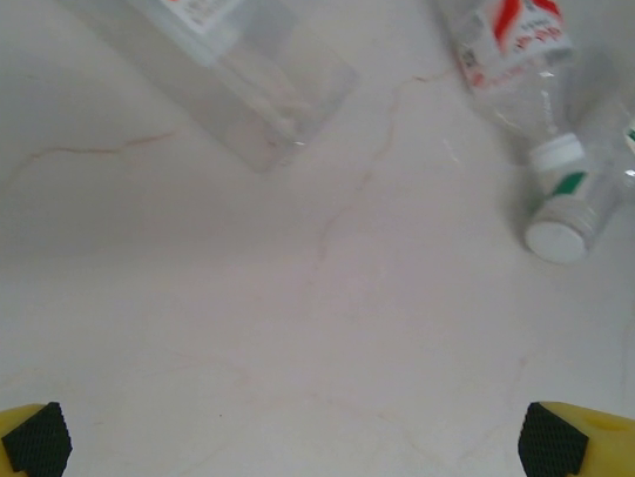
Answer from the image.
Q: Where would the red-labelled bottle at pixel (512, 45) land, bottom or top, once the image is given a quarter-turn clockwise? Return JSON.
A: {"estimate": "bottom"}
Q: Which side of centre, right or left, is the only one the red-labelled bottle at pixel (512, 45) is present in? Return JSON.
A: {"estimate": "right"}
